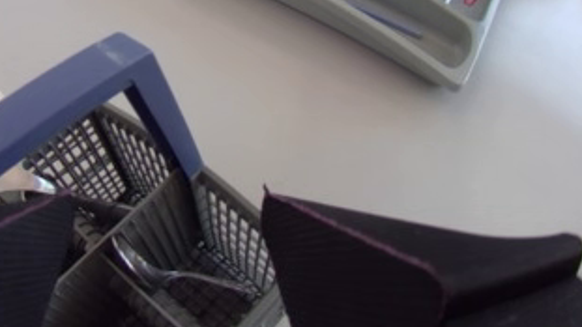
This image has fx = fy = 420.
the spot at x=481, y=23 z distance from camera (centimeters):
39.1
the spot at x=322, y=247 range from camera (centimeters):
8.5
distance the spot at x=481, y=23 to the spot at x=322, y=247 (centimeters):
39.2
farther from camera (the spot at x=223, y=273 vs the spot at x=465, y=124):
spot at x=465, y=124
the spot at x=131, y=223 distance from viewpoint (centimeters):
18.3
